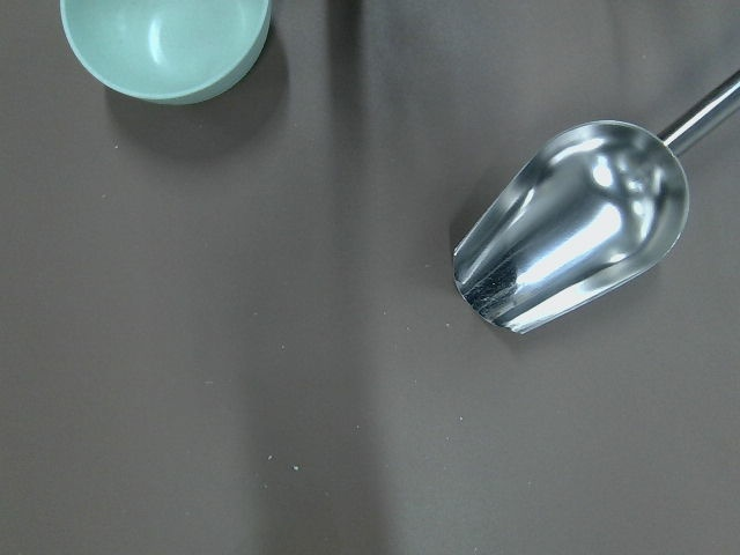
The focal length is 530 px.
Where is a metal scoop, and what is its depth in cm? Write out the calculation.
Location: (572, 224)
Edge pixels: (571, 129), (645, 270)
Span in the image = √((645 - 571)² + (270 - 129)²) = 159 px
Real span ≈ 9.8 cm
Distance from the camera = focal length · real span / span in the image = 530 · 9.8 / 159 = 32.7 cm
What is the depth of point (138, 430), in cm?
37.7
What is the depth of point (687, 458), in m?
0.350
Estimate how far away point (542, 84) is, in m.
0.368
